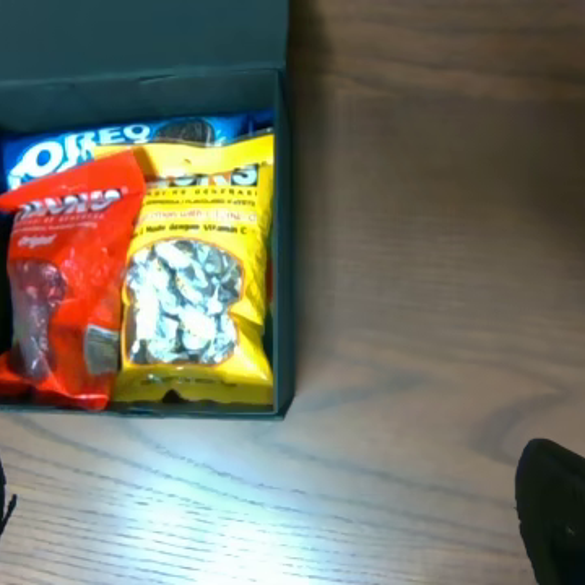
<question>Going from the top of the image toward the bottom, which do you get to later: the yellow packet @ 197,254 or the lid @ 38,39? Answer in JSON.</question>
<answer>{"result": "the yellow packet"}</answer>
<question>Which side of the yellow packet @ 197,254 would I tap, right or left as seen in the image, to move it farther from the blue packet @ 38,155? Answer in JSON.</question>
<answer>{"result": "left"}</answer>
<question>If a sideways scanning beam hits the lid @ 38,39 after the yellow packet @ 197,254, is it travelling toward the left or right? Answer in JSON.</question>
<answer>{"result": "left"}</answer>
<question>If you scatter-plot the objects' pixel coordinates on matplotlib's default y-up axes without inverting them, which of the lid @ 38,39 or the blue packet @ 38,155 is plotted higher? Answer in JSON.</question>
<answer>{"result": "the blue packet"}</answer>
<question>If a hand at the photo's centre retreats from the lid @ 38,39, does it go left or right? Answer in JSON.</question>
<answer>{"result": "right"}</answer>
